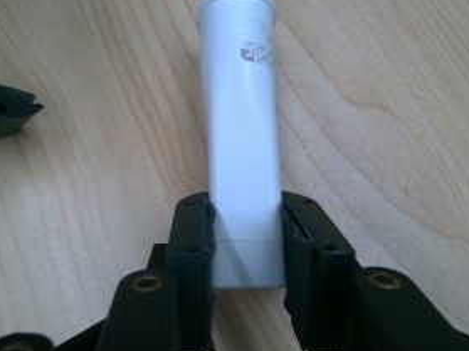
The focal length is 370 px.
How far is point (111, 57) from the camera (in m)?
0.132
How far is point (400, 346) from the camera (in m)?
0.050
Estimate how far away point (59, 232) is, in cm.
11.5
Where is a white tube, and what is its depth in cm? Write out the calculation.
Location: (241, 121)
Edges: (208, 142), (275, 140)
Apparent size = sqrt((275 - 208)**2 + (142 - 140)**2) = 67 px
Real size ~ 1.6 cm
Depth = focal length * real size / apparent size = 370 * 1.6 / 67 = 8.8 cm
